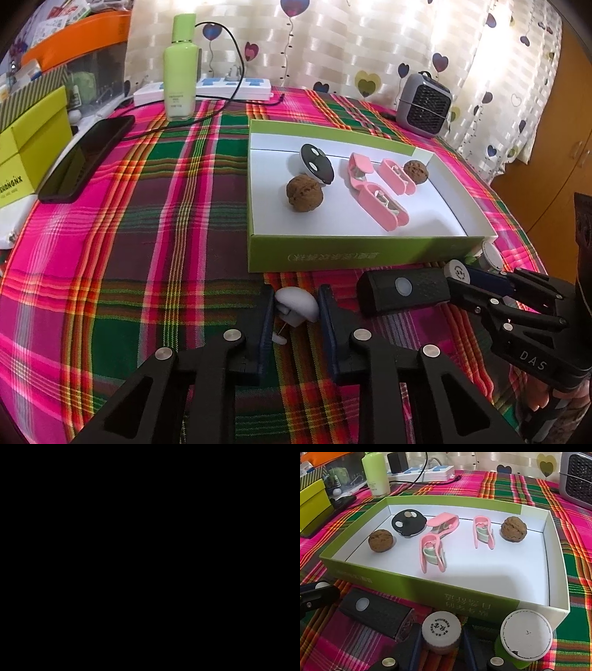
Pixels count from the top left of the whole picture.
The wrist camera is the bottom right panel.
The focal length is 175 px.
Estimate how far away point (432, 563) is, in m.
0.174
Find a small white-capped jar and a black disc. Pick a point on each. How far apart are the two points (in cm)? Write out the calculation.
Small white-capped jar: at (441, 627), depth ≈ 11.4 cm
Black disc: at (409, 523), depth ≈ 21.3 cm
Gap across the image ≈ 11.4 cm
Depth gap = 21.3 − 11.4 = 9.9 cm
Straight-line distance = √(gap across the image² + depth gap²) = √(11.4² + 9.9²) = 15.1 cm
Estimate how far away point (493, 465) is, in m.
0.407
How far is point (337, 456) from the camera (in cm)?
37.2
